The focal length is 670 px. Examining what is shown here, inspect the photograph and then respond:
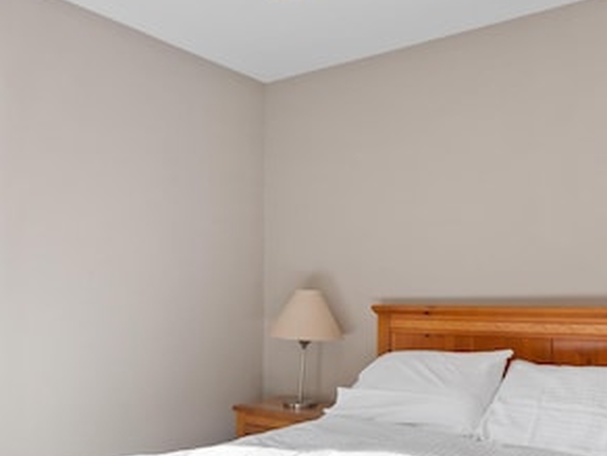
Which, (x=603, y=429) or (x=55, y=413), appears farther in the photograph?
(x=55, y=413)

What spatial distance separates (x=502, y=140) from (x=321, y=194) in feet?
3.42

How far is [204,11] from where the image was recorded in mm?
3094

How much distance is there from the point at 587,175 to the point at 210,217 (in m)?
1.88

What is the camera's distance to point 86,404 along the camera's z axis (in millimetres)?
2924

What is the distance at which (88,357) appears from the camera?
116 inches

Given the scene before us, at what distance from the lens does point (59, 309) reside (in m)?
2.85

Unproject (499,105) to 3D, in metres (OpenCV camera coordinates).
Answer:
(0.91, -0.56, 3.19)

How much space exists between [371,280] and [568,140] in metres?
1.17

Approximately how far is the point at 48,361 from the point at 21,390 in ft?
0.54

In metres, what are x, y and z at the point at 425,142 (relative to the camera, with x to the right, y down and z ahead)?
(0.61, -0.42, 3.42)

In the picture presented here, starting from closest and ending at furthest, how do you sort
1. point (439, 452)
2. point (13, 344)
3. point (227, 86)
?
point (439, 452)
point (13, 344)
point (227, 86)

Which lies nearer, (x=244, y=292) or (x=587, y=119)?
(x=587, y=119)

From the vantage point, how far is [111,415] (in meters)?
3.03

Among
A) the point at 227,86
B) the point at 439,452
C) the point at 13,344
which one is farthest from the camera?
the point at 227,86

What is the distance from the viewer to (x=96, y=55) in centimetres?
310

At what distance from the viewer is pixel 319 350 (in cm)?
371

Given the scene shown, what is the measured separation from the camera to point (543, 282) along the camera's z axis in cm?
299

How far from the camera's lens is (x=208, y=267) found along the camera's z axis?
3.62m

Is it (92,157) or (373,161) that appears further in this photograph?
(373,161)

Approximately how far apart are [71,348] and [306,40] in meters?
1.86

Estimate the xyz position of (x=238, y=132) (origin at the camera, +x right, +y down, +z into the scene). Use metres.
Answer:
(-0.38, -0.54, 3.89)

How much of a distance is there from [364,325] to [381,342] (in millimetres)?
227
